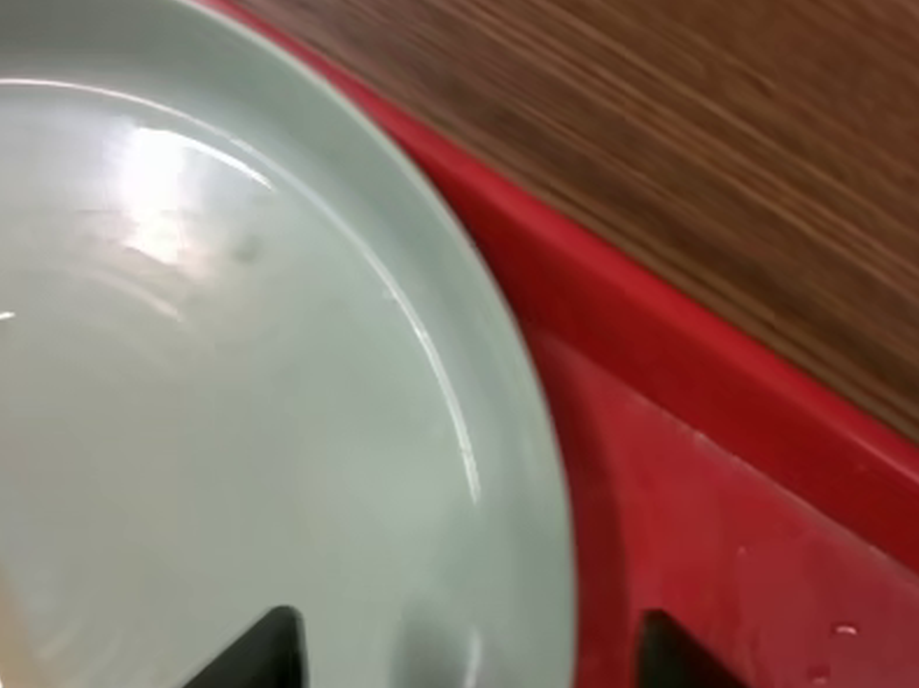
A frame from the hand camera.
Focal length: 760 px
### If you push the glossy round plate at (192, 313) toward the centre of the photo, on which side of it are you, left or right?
Left.

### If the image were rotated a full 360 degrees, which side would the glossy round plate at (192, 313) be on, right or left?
Left.

